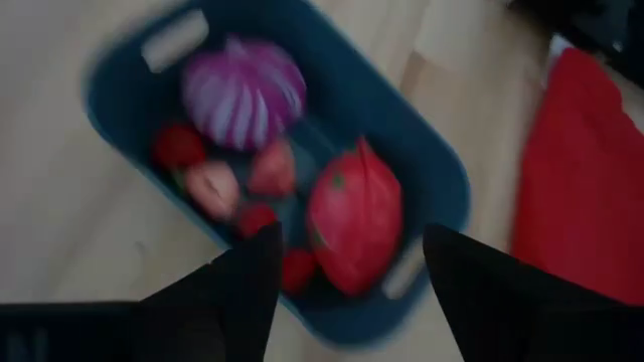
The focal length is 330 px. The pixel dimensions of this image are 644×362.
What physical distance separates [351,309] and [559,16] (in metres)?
0.307

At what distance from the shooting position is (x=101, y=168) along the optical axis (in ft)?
0.532

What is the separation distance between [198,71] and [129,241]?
0.089 m

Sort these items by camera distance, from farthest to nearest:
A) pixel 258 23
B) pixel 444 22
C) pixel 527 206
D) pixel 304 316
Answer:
pixel 444 22 → pixel 527 206 → pixel 258 23 → pixel 304 316

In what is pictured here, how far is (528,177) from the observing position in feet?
0.783

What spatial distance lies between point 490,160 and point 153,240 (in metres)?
0.229

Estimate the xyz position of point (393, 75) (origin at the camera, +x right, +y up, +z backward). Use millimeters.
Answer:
(50, 77, -231)

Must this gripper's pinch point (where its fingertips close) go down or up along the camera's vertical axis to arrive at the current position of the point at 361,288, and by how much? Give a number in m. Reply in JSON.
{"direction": "down", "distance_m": 0.030}

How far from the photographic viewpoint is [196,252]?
0.167m

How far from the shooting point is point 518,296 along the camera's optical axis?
0.062m

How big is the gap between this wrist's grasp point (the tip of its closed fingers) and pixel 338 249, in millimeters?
39

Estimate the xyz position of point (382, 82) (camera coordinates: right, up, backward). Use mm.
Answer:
(27, 47, -152)

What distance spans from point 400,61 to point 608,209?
19.3 centimetres

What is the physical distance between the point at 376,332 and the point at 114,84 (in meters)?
0.141

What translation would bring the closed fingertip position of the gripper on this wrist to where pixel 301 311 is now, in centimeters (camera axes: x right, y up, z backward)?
(-2.0, -3.6, -3.1)

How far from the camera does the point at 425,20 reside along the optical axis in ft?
0.830

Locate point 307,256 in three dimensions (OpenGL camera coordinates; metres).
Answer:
(-0.008, -0.036, -0.160)

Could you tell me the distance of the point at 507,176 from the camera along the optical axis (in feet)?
0.797

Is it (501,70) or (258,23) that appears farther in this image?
(501,70)

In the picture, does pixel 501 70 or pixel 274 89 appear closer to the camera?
pixel 274 89

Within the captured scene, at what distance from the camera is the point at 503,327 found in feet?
0.219

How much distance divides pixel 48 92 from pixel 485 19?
1.027 ft

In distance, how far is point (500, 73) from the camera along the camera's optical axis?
0.266 metres

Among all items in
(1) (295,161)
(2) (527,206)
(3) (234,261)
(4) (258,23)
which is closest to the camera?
(3) (234,261)

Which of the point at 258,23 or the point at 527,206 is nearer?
the point at 258,23

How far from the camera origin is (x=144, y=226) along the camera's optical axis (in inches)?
6.40

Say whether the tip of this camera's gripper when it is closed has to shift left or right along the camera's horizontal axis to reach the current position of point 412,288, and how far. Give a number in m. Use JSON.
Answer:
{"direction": "right", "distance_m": 0.028}
